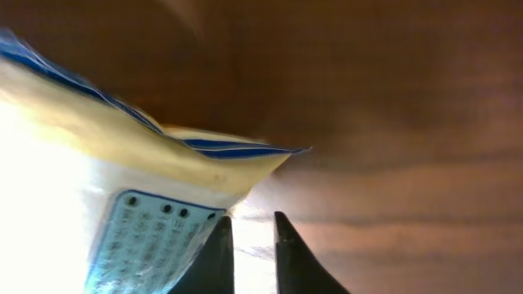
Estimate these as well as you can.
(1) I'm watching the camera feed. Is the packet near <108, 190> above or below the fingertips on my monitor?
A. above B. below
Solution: A
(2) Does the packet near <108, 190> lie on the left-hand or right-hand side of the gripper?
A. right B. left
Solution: B
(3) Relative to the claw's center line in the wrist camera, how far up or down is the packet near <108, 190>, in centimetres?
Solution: Up 0.8 cm.
